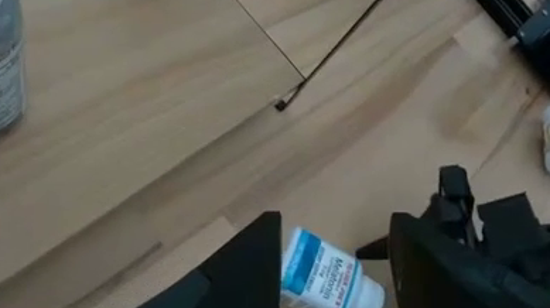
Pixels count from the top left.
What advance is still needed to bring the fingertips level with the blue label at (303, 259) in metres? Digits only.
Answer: 0.185
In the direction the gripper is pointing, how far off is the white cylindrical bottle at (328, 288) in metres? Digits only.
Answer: 0.177
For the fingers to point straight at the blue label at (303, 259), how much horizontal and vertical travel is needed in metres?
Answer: left: 0.009 and down: 0.123
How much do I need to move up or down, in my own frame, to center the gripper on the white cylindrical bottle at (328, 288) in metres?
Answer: down: 0.143
